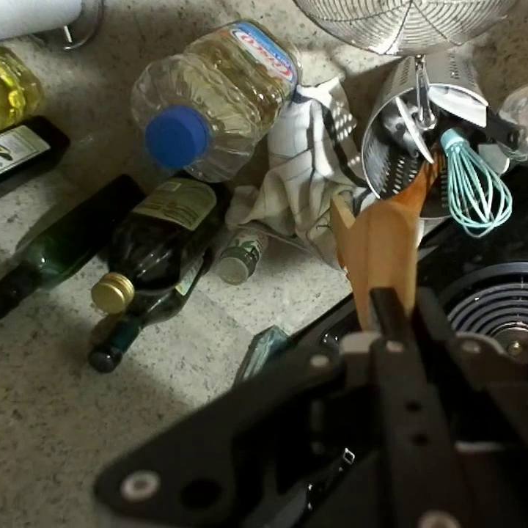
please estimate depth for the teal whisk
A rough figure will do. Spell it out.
forty-five centimetres
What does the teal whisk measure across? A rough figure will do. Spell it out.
four centimetres
